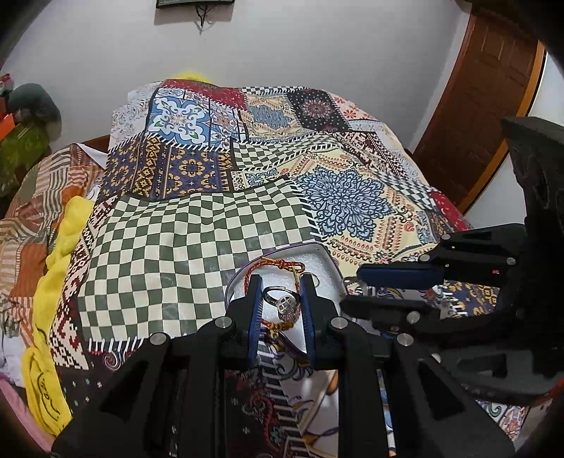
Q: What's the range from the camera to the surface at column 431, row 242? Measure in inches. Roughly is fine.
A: 9in
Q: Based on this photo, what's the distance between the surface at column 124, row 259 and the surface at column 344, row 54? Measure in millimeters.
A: 1544mm
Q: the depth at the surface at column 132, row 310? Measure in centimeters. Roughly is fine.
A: 15cm
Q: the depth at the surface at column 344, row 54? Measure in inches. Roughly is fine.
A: 41in
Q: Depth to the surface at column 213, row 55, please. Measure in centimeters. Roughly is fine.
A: 86cm
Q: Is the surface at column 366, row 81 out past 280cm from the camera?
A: no
